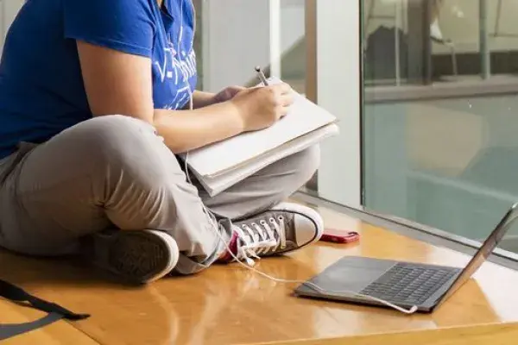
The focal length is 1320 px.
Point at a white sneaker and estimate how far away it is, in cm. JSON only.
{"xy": [274, 232], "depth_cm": 226.7}
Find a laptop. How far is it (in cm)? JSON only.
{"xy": [398, 277], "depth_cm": 207.0}
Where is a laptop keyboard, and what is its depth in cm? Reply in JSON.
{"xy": [408, 284], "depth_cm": 202.9}
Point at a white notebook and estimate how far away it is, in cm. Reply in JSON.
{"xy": [261, 146], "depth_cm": 224.1}
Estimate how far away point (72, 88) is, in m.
2.17
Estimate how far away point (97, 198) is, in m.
2.02
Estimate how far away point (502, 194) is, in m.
2.82
